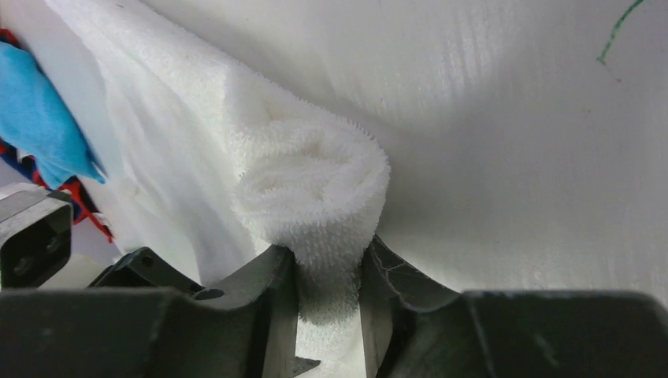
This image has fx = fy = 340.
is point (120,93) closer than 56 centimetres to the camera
yes

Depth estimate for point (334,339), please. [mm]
138 millimetres

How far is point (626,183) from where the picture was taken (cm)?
8.1 centimetres

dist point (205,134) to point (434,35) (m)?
0.143 metres

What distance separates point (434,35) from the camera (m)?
0.093 metres

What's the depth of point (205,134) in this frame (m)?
0.195 metres

